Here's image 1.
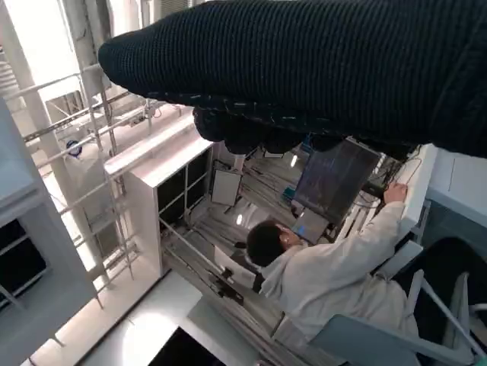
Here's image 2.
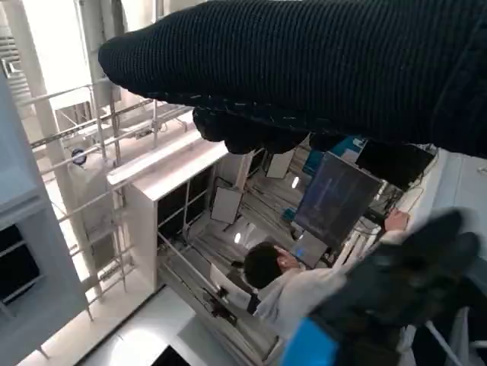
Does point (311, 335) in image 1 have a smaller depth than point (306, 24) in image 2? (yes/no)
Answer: No
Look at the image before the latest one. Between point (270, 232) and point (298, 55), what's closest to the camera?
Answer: Point (298, 55)
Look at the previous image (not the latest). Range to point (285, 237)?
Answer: 119.8 centimeters
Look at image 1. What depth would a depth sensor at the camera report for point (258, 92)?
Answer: 7.0 centimeters
